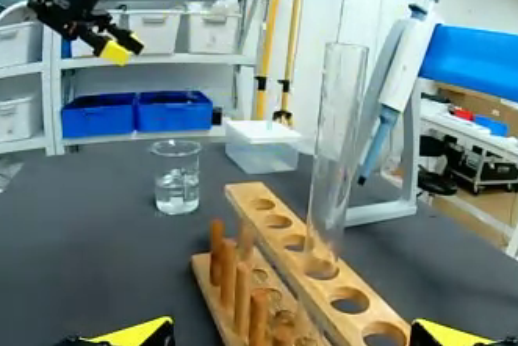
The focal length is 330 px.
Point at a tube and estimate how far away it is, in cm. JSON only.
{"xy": [345, 61], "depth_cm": 13.9}
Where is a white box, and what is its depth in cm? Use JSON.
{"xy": [213, 33], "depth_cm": 153.2}
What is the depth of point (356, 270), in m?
0.34
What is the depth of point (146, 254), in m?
0.32
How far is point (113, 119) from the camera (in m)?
1.48
